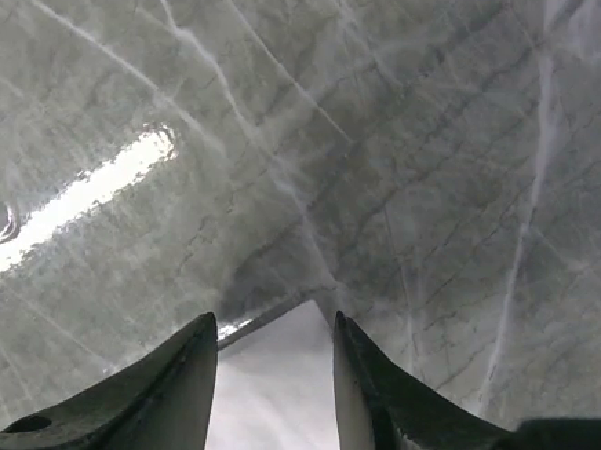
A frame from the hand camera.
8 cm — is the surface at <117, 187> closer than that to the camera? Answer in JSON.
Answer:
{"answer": false}
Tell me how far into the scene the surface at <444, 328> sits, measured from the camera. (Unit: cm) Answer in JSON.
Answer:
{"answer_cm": 15.3}
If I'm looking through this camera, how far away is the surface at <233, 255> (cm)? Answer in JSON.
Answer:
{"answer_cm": 14.8}
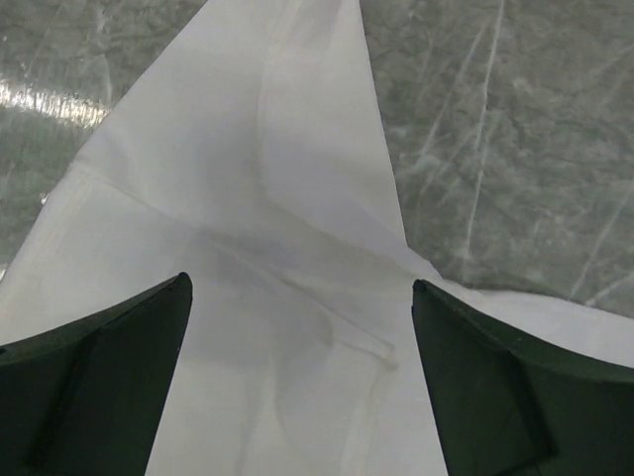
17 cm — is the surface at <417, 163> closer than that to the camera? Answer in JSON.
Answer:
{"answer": false}
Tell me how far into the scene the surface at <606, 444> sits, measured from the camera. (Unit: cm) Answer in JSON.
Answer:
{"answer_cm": 5.4}
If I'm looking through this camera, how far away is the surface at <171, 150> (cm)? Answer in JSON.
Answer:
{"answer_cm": 20.1}
